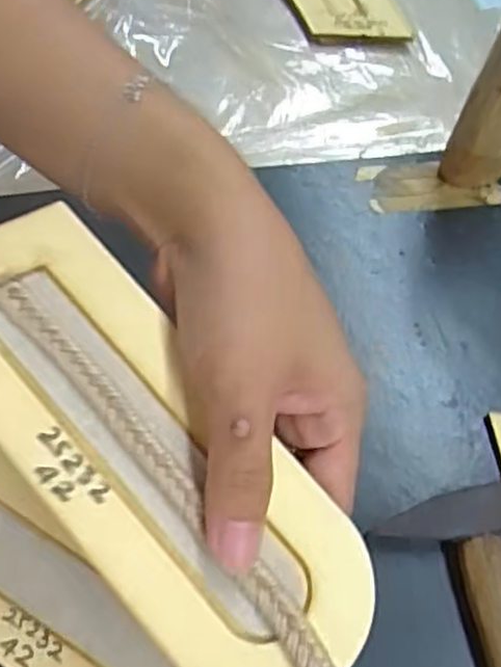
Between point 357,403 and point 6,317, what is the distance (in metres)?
0.124

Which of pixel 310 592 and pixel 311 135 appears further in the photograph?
pixel 311 135

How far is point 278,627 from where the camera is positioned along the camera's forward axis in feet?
0.759

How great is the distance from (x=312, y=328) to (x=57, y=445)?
0.092 metres

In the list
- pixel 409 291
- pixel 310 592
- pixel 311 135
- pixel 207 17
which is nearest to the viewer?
pixel 310 592

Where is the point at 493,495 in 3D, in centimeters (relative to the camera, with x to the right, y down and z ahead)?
(10.4, 6.8, 31.9)

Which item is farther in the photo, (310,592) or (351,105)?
(351,105)

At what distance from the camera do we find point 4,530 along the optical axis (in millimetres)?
331

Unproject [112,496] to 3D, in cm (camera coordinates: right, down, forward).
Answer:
(-4.5, 5.2, 24.1)

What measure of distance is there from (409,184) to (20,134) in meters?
0.217

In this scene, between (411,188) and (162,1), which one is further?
(162,1)

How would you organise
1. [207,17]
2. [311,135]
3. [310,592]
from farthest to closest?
[207,17] > [311,135] > [310,592]

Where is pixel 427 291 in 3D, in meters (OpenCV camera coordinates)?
(0.091, -0.023, 0.373)

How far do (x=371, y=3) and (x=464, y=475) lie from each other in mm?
309

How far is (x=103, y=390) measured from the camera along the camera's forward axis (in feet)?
0.808

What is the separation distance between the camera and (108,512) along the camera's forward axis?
24.0 cm

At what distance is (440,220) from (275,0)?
0.676 ft

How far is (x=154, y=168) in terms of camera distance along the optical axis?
241 millimetres

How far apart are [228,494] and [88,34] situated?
166 millimetres

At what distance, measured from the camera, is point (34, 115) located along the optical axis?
0.865 feet

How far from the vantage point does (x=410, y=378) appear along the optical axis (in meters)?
0.357

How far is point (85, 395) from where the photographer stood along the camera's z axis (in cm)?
24.7

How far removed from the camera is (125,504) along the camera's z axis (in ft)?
0.790
